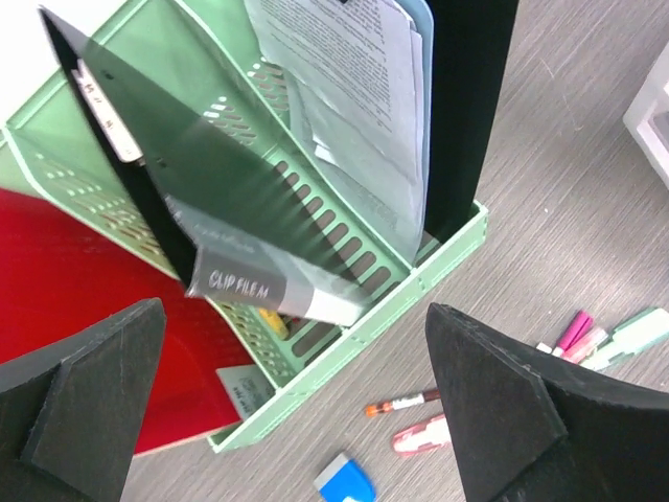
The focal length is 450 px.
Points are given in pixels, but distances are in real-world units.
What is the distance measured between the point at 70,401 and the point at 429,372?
1.350 ft

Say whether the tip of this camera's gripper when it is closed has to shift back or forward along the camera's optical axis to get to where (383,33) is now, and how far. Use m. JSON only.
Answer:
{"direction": "forward", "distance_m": 0.091}

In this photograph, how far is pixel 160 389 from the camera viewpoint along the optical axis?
0.343 m

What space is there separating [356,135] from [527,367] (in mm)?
310

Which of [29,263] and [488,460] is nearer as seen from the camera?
[488,460]

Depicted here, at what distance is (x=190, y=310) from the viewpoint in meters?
0.453

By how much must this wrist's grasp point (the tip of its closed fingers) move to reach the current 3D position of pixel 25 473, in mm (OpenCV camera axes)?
(-37, 18, -78)

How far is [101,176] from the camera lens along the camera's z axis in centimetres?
40.7

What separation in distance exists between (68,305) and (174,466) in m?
0.268

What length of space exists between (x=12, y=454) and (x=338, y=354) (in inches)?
14.48

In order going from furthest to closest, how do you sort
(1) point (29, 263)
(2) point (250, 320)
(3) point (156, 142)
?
(2) point (250, 320) > (1) point (29, 263) > (3) point (156, 142)

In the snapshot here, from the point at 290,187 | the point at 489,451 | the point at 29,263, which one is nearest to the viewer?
the point at 489,451

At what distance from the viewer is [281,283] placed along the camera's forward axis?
26.4 cm

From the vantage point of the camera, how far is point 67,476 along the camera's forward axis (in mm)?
84

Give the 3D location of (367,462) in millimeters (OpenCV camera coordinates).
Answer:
(32, 210, 450)

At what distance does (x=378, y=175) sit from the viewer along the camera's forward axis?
0.401 meters

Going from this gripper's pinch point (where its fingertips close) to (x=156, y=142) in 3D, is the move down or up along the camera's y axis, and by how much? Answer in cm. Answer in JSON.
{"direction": "up", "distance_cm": 8.1}

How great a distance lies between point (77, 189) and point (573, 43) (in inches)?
20.81

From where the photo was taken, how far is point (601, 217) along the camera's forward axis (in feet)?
1.501

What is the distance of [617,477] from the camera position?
0.064 meters

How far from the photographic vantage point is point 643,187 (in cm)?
45.5

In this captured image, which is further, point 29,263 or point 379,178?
point 379,178

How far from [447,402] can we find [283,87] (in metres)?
0.372

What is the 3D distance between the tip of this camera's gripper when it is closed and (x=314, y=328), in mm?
357

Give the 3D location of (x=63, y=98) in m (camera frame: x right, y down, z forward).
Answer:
(-0.215, -0.121, 0.340)

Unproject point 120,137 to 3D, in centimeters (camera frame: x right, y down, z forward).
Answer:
(-11.2, -5.9, 22.7)

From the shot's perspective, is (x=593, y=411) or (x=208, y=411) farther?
(x=208, y=411)
